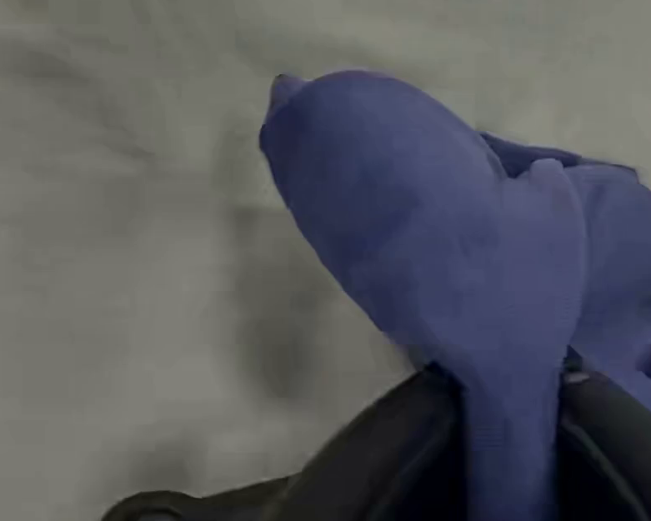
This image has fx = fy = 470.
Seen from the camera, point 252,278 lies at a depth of 194 mm.
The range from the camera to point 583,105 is 253 mm.
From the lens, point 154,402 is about 183 mm away.
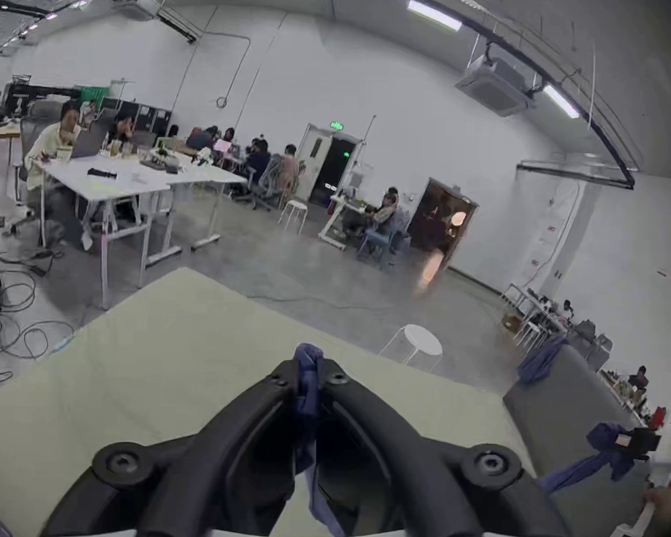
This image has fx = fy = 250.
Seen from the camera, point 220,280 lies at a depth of 2012 mm.
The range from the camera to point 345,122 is 5864 mm.
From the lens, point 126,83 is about 5201 mm away.
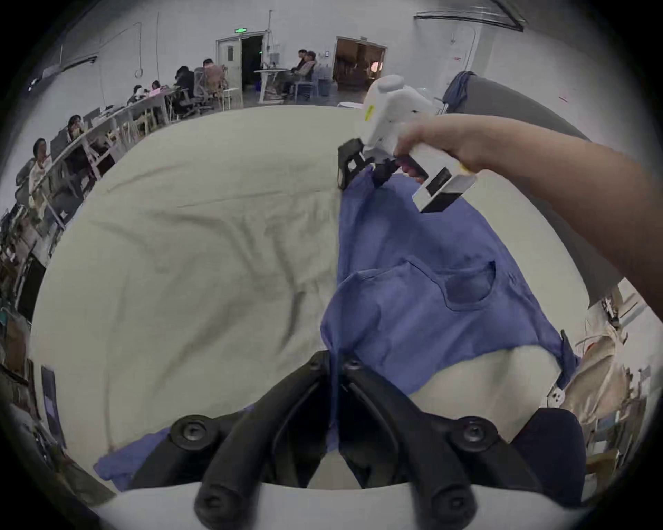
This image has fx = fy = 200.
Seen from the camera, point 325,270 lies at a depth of 255 mm.
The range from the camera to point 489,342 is 215 mm.
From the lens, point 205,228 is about 270 mm away.
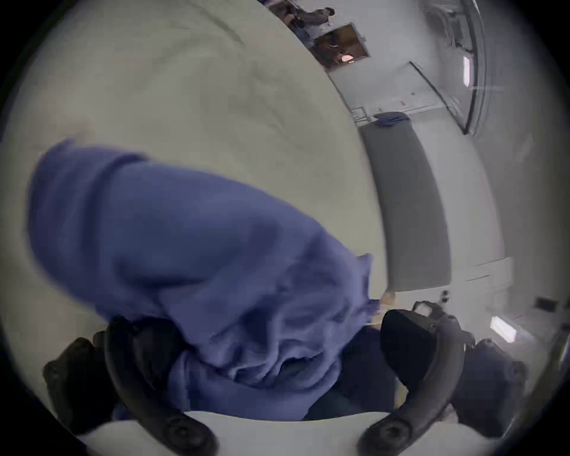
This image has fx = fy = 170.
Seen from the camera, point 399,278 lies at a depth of 968 mm.
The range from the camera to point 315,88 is 453 mm.
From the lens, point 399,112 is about 1073 mm away.
